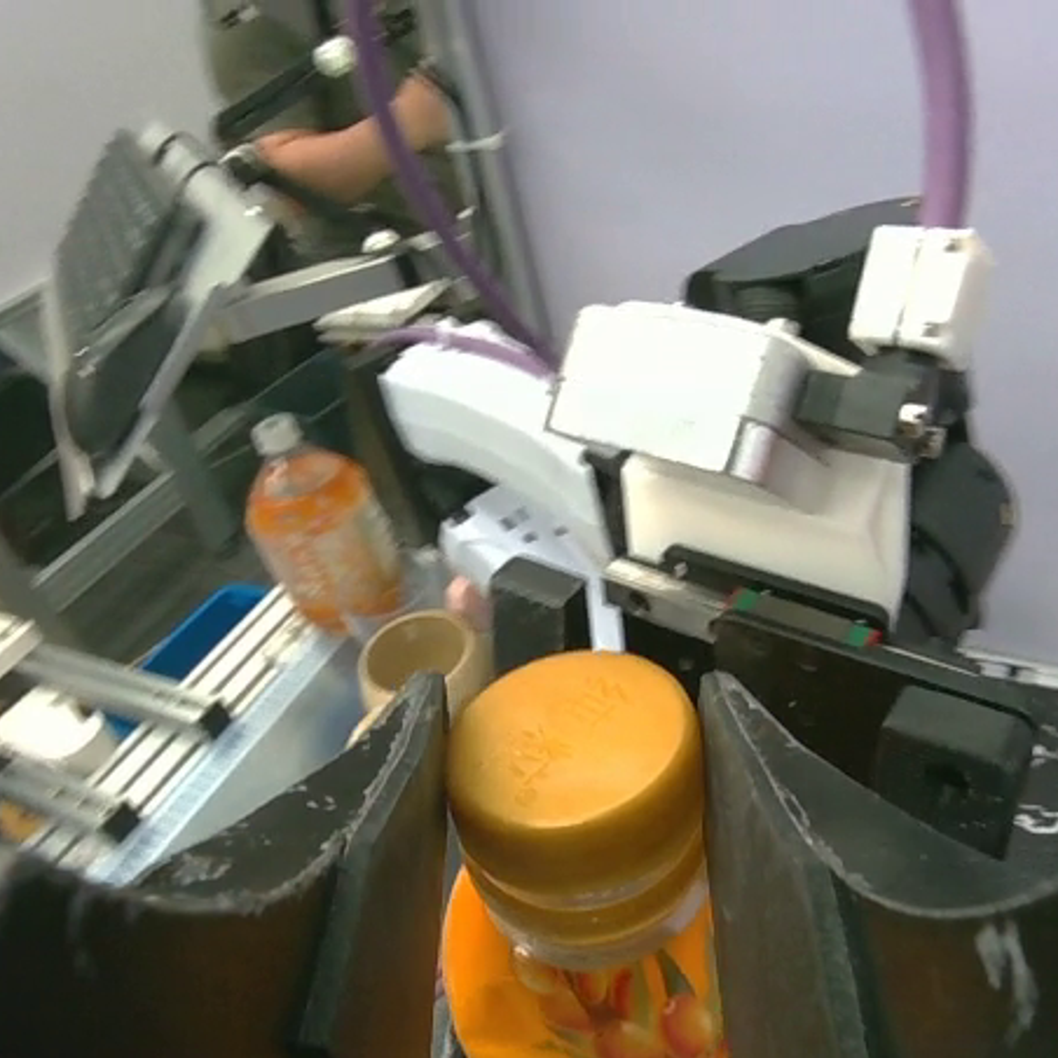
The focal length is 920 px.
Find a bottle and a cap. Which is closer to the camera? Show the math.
Bottle: at (314, 516), depth ≈ 75.0 cm
Cap: at (574, 759), depth ≈ 12.3 cm
Depths: 12.3 < 75.0
Answer: cap
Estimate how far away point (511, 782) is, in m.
0.122
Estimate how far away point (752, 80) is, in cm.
54.3
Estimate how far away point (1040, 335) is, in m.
0.565
